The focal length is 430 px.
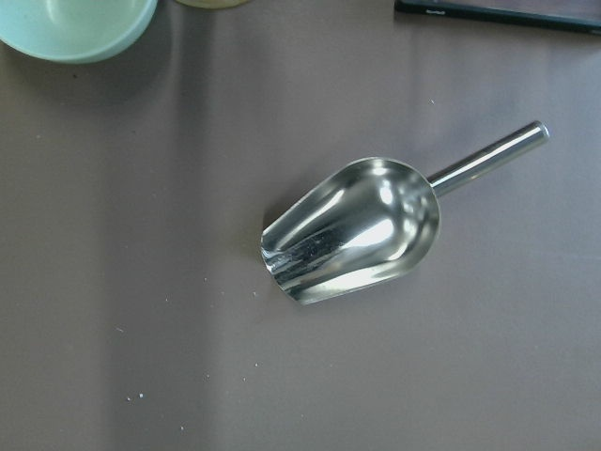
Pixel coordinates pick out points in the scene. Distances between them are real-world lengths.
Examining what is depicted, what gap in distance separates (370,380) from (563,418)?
18.7 cm

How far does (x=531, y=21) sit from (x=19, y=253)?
1.563ft

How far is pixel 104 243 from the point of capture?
1.207 feet

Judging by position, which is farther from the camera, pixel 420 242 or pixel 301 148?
pixel 301 148

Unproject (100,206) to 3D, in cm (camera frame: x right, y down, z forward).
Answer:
(-16.9, -1.5, 36.6)

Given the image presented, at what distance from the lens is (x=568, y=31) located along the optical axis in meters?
0.379

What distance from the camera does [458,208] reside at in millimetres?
384

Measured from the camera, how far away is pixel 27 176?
36.1cm

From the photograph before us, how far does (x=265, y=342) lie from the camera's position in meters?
0.381

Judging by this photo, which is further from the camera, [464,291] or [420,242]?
[464,291]

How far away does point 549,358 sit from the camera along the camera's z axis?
396 mm

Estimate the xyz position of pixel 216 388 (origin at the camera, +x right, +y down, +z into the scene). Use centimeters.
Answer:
(-7.5, 14.4, 38.0)

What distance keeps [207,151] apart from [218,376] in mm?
195

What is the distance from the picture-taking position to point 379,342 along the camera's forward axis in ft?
1.268

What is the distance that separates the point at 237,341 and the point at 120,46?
0.826 ft

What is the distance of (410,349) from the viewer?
0.389m

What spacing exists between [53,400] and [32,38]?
29.6cm

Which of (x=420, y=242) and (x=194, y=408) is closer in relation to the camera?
(x=420, y=242)

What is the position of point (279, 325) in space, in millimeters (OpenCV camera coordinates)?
(-20, 89, 381)

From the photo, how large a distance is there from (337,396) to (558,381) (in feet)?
0.671

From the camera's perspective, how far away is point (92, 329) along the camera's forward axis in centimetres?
37.1
